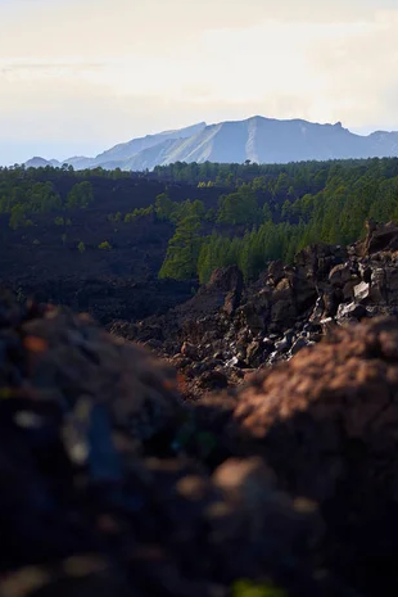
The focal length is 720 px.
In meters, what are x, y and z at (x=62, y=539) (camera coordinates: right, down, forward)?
(-1.03, 1.81, 5.48)

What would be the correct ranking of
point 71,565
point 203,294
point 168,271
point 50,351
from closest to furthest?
1. point 71,565
2. point 50,351
3. point 203,294
4. point 168,271

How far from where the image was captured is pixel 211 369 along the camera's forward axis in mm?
36047

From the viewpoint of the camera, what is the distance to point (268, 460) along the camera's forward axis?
901 cm

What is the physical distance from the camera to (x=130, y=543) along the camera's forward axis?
18.9ft

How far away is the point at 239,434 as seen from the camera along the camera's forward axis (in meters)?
9.37

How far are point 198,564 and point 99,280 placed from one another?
228ft

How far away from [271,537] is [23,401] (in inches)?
107

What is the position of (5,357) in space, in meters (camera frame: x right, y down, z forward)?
(-2.24, 0.68, 8.42)

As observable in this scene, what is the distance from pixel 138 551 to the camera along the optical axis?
18.5 feet

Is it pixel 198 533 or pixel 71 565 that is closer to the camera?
pixel 71 565

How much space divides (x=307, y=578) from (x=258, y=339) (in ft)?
98.1

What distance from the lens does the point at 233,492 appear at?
652 cm

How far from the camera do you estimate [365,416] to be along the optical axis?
30.6 feet

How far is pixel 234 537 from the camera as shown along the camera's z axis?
6246mm

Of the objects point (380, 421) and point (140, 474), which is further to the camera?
point (380, 421)

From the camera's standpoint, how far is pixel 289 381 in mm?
9948

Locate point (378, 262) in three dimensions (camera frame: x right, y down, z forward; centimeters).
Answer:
(892, -179, 3547)

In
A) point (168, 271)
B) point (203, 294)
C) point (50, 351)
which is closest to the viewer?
point (50, 351)

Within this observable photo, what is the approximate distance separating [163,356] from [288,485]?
34195 millimetres

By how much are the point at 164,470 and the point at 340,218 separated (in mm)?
63700

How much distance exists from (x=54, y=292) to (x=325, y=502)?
207ft
